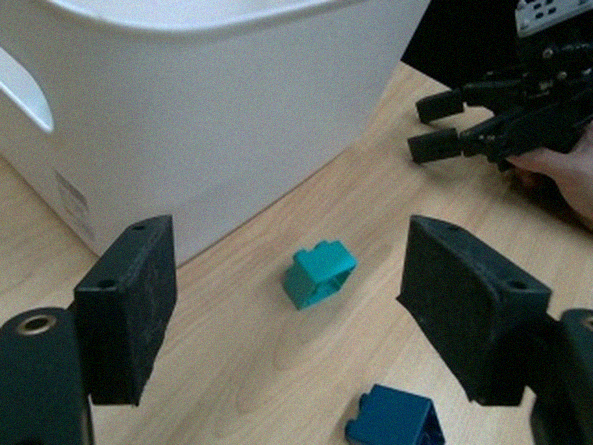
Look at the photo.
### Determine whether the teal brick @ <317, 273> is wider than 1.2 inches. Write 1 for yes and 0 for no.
1

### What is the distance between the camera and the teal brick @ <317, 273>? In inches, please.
~8.5 inches

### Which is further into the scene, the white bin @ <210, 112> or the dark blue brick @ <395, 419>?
The dark blue brick

